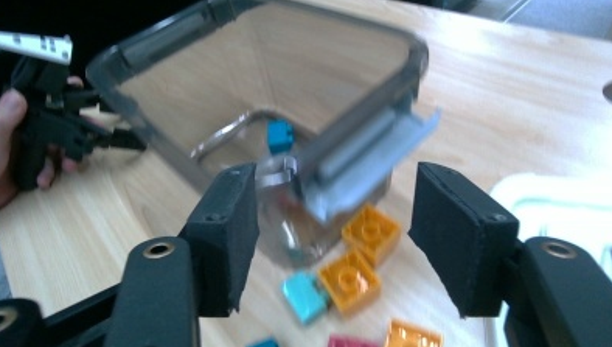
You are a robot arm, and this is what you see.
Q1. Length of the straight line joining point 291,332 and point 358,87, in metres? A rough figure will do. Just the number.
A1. 0.19

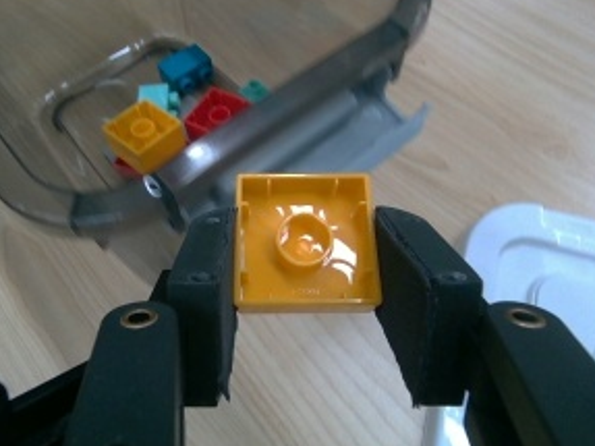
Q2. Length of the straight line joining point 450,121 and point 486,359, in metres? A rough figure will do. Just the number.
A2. 0.25

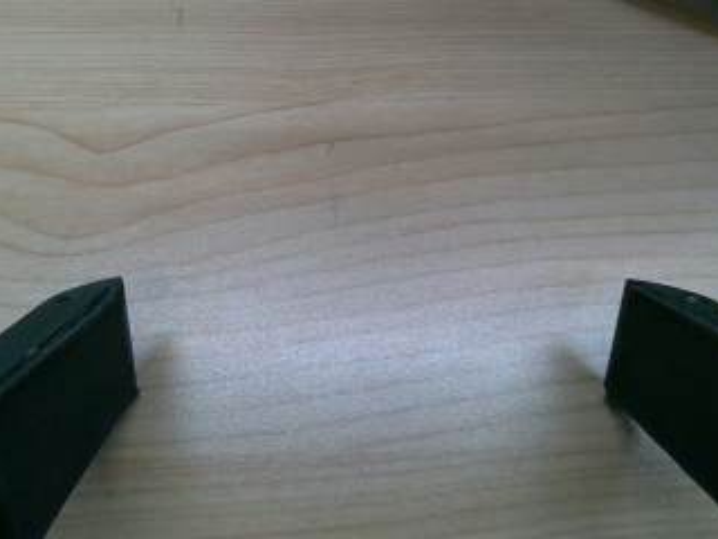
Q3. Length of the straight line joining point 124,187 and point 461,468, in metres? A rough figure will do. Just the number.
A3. 0.10

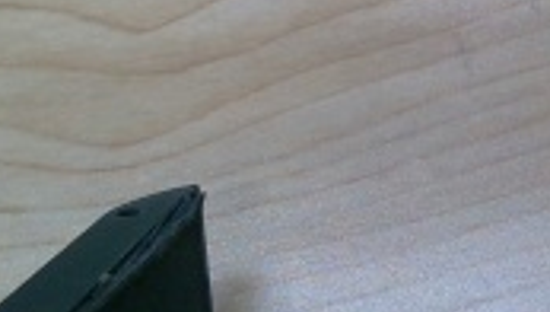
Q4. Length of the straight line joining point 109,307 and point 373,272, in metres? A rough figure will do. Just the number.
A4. 0.05

